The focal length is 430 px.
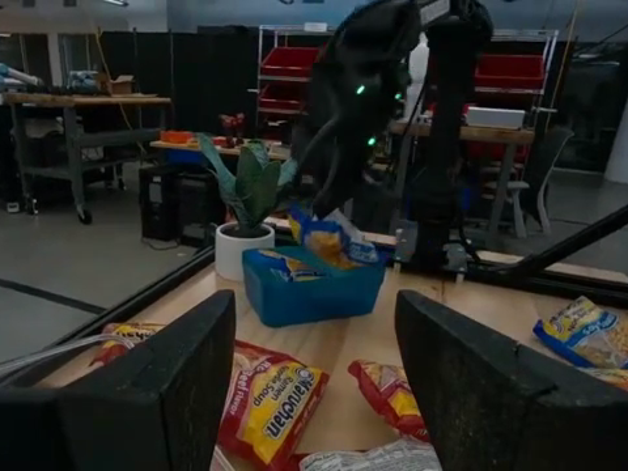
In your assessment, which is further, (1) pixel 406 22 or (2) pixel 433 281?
(2) pixel 433 281

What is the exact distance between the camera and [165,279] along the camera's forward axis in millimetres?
638

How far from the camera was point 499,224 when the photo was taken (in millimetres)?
2990

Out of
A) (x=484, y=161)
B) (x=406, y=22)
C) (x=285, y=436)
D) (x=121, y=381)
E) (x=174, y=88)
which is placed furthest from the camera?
(x=174, y=88)

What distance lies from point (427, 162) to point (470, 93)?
0.12 m

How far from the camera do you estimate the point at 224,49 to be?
438.6cm

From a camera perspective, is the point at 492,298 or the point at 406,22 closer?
the point at 406,22

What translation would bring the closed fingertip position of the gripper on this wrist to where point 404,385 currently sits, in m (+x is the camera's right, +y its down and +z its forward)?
(0.080, 0.117, 0.283)

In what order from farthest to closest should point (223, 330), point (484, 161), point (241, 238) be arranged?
point (484, 161), point (241, 238), point (223, 330)

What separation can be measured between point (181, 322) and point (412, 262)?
0.75 m

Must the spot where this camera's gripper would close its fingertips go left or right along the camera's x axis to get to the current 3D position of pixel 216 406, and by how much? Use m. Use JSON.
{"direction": "left", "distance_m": 0.022}

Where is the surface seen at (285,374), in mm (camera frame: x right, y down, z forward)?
(-28, 136, 412)

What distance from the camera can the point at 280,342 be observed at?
0.53 meters

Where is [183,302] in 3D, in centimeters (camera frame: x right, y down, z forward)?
(-18.9, 9.8, 60.1)

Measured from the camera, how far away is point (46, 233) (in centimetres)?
311.8

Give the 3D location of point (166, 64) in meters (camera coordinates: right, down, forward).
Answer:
(-1.596, -1.848, 4.481)

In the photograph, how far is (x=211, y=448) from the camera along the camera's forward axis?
0.270 ft

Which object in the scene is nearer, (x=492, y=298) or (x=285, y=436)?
(x=285, y=436)

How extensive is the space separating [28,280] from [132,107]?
2.22 metres

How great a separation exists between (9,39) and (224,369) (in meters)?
5.79

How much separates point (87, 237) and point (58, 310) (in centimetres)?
115.9

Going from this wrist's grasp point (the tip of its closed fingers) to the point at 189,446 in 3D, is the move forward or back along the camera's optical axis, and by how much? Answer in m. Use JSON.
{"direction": "back", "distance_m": 0.042}

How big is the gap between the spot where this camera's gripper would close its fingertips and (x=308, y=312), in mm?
472

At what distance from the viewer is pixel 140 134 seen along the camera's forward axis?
3813 mm

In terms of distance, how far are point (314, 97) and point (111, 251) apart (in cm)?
285.1

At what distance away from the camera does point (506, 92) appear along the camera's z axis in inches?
133.45

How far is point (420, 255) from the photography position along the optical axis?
79.0 cm
